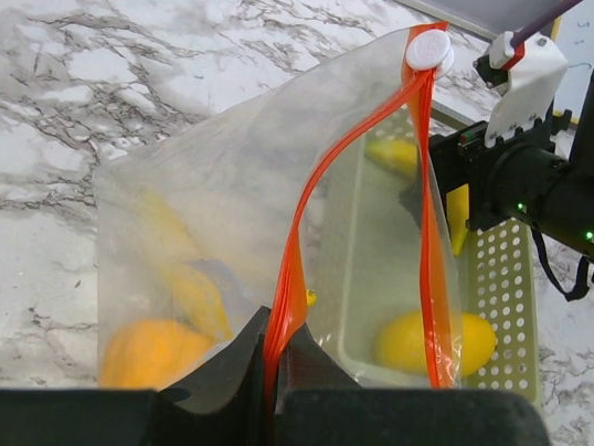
[request] Does the white slider at <431, 50> have a width larger than 4 cm? Yes or no?
[reply] No
[request] Estimate the distance between the camera and the lumpy orange-yellow fruit at <151, 352>. Report lengths in centimetres. Reply in plain English.
[reply] Looking through the camera, the lumpy orange-yellow fruit at <151, 352> is about 31.4 cm away.
[request] what is distance of the white slider at <431, 50> to the camera
Report lengths in centimetres. Reply in plain English.
[reply] Relative to the camera, the white slider at <431, 50> sits at a depth of 14.7 cm.
[request] Give the depth of the yellow oval fruit at <477, 350> relative to the camera. Report lengths in centimetres. Reply in plain English.
[reply] The camera sees the yellow oval fruit at <477, 350> at a depth of 41.0 cm.
[request] How far does the lumpy orange-yellow fruit at <151, 352> sit from the yellow oval fruit at <477, 350>? Report lengths in centimetres. Reply in plain English.
[reply] Measured point to point, the yellow oval fruit at <477, 350> and the lumpy orange-yellow fruit at <151, 352> are 29.4 cm apart.
